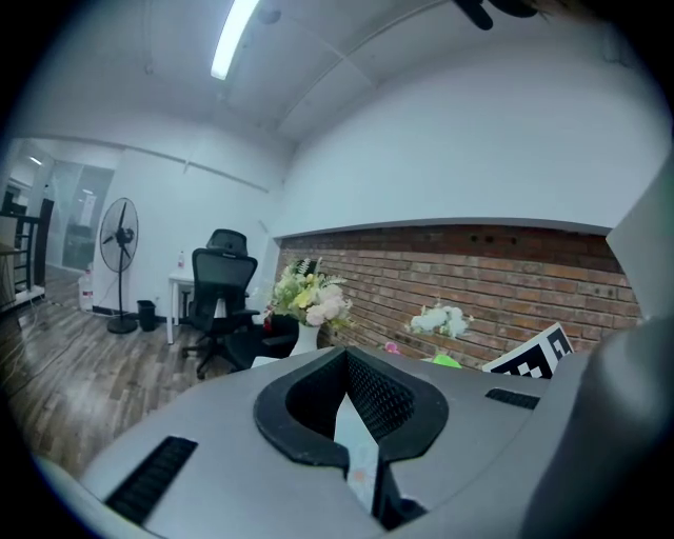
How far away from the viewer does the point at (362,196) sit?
I'd say 105.1 cm.
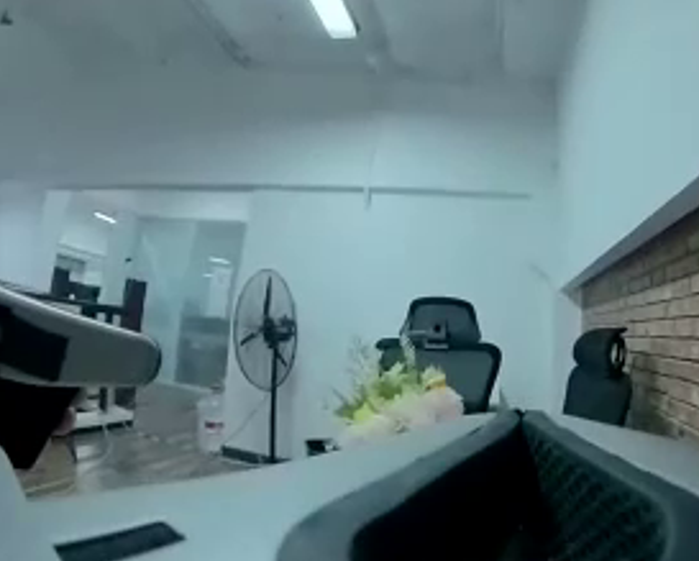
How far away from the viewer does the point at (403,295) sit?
I'd say 283.2 cm.
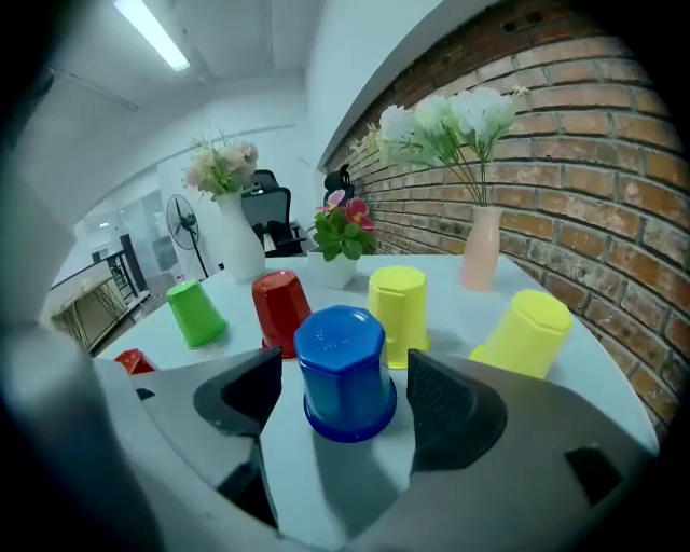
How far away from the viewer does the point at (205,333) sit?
I'd say 17.0 cm.
